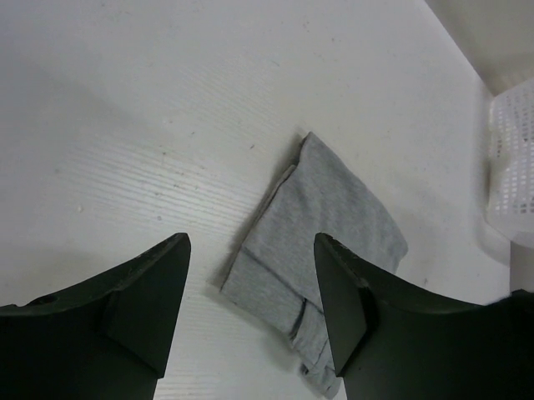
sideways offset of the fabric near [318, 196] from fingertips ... right by 59 mm
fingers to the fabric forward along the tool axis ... 118 mm
